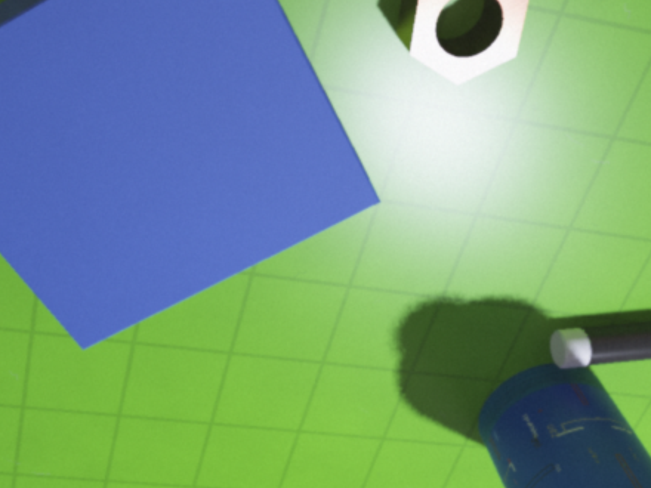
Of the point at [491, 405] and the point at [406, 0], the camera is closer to the point at [406, 0].
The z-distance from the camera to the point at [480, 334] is 0.411 meters.
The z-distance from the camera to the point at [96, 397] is 0.390 meters.
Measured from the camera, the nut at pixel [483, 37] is 0.317 meters away.
